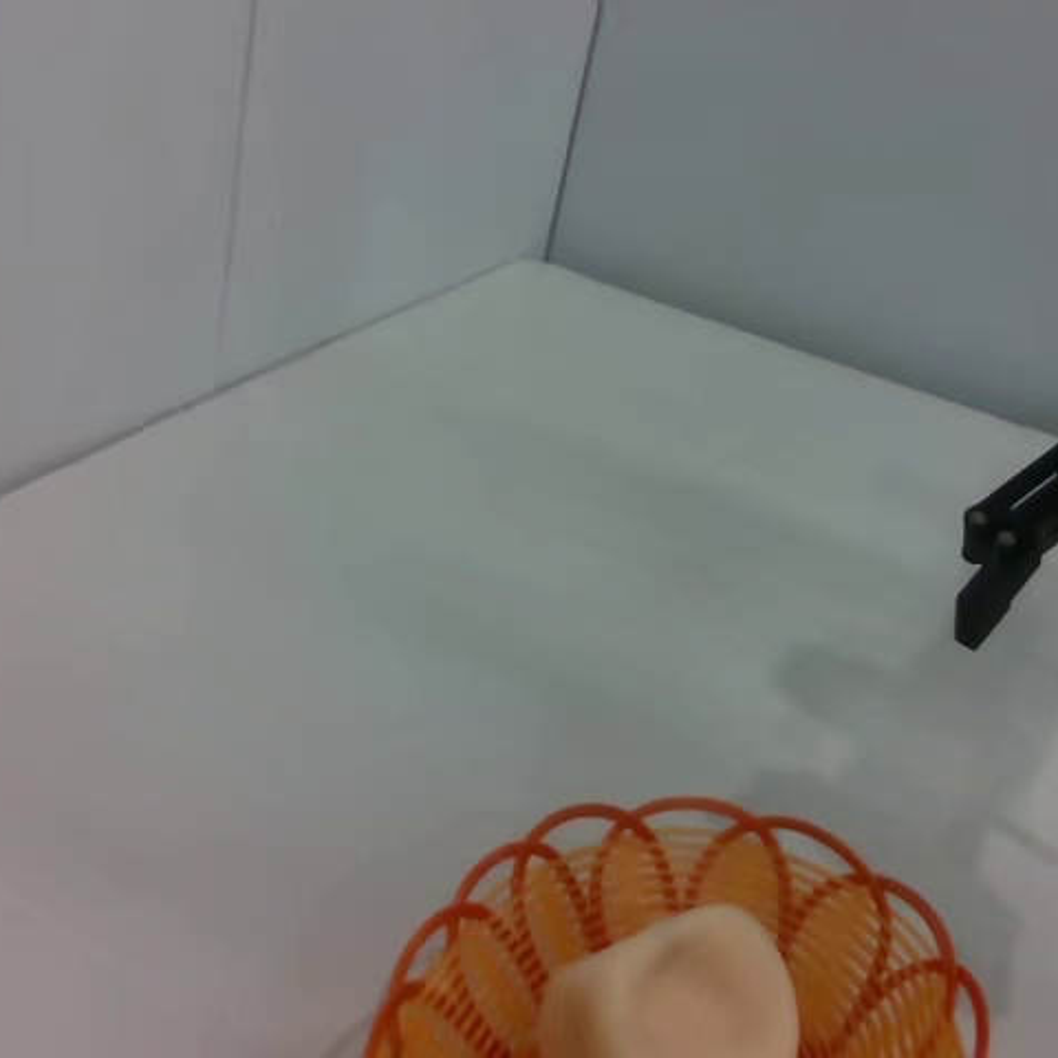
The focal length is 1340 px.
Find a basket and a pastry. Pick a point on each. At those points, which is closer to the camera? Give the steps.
Basket: at (829, 946), depth ~ 36.7 cm
Pastry: at (671, 992), depth ~ 30.8 cm
Comparison: 30.8 < 36.7
Closer: pastry
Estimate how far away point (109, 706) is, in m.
0.432
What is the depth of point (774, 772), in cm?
48.1
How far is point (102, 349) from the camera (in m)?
0.550
